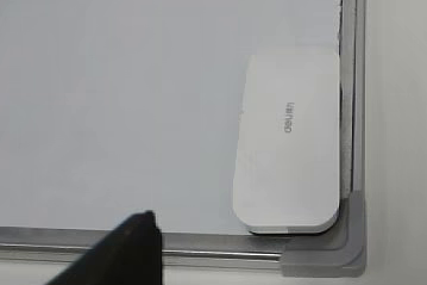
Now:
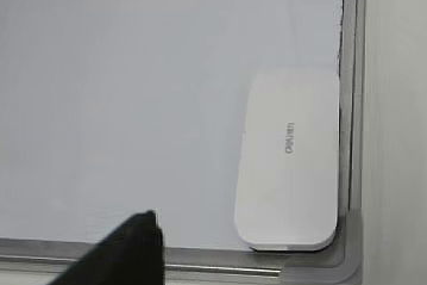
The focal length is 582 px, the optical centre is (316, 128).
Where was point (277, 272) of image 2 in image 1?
[278, 256]
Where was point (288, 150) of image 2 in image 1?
[287, 130]
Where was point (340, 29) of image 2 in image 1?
[340, 9]
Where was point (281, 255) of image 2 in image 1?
[281, 239]
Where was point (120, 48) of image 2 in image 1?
[114, 32]
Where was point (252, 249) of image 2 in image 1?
[251, 233]
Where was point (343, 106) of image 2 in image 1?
[344, 87]
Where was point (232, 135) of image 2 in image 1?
[229, 118]
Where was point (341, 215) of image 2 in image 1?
[344, 197]
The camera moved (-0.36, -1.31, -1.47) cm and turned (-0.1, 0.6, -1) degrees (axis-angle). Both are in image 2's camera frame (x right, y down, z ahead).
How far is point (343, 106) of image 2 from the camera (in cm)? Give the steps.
Match in image 1: (344, 87)
Lens distortion: small
Corrected for the turn = (344, 87) rotated by (0.1, -0.6, 1) degrees = (339, 86)
Shift in y = 86 − 106 = -20 px
Pixels from centre = 86 − 128 = -42 px
Depth = (focal length × move down − pixels from centre × move ahead) ÷ shift = (582 × (-1.31) − (-42) × (-1.47)) ÷ (-20) = (-762.42 − 61.74) ÷ (-20) = -824.16 ÷ (-20) = 41.2 cm
